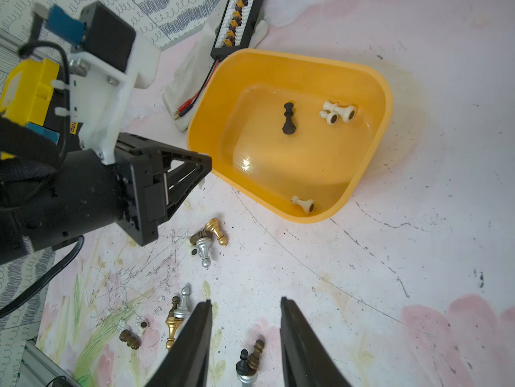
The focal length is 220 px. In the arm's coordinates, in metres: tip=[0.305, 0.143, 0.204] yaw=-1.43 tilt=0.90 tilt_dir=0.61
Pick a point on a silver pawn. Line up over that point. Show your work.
Silver pawn: pixel (182, 312)
Where the gripper would land: (323, 282)
Gap right in the image ≈ -0.204 m
Gap up in the image ≈ -0.047 m
Image right, in the arm's axes = (cos(yaw), sin(yaw)) = (cos(-1.43), sin(-1.43)) = (0.140, -0.990)
Image up, in the arm's axes = (-sin(yaw), cos(yaw)) = (0.990, 0.140)
Move = gap right × image right + gap up × image up = -0.204 × (0.140, -0.990) + (-0.047) × (0.990, 0.140) = (-0.075, 0.195) m
Goal = tip + move = (0.305, 0.143) + (-0.075, 0.195) = (0.230, 0.338) m
Length of the move = √((-0.075)² + 0.195²) = 0.209 m
Lined up to begin with (within 0.02 m)? 0.209 ≥ 0.02, so no
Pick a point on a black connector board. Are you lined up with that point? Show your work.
Black connector board: pixel (236, 30)
Where the gripper would land: (323, 282)
Gap right in the image ≈ -0.099 m
Gap up in the image ≈ 0.377 m
Image right, in the arm's axes = (cos(yaw), sin(yaw)) = (cos(-1.43), sin(-1.43)) = (0.140, -0.990)
Image up, in the arm's axes = (-sin(yaw), cos(yaw)) = (0.990, 0.140)
Move = gap right × image right + gap up × image up = -0.099 × (0.140, -0.990) + 0.377 × (0.990, 0.140) = (0.359, 0.151) m
Goal = tip + move = (0.305, 0.143) + (0.359, 0.151) = (0.664, 0.294) m
Length of the move = √(0.359² + 0.151²) = 0.389 m
Lined up (within 0.02 m)? 0.389 ≥ 0.02, so no
